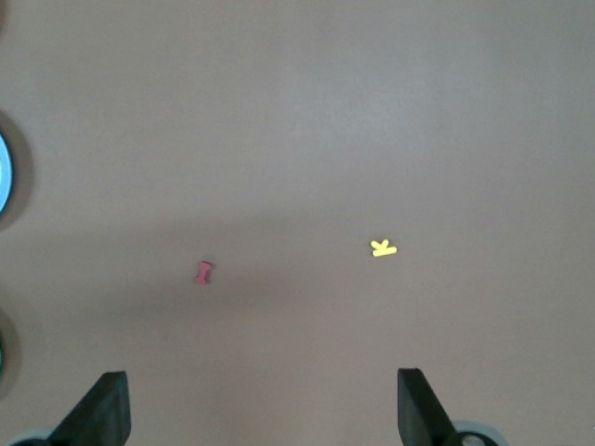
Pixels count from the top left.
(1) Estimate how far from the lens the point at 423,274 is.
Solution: 65.2 centimeters
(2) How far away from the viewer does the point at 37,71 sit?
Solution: 61.3 centimeters
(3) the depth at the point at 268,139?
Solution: 62.5 centimeters
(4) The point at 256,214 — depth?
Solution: 64.1 centimeters
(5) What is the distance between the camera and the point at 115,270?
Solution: 65.6 centimeters
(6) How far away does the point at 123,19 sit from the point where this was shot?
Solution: 60.2 centimeters
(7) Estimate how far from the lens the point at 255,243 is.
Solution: 64.7 centimeters
